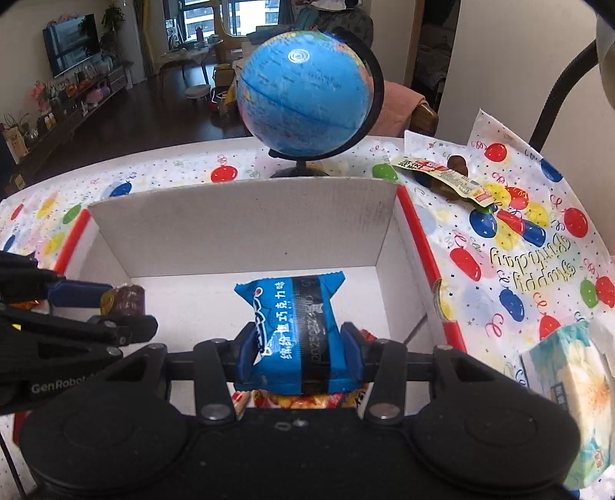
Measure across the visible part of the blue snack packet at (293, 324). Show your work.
Actual size: about 5.7 cm
Edges: (289, 277), (299, 394)
Size in pixels = sqrt((299 - 289)^2 + (394 - 277)^2) = 117 px
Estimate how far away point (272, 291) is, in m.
0.139
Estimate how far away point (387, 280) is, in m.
0.258
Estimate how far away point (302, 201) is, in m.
0.228
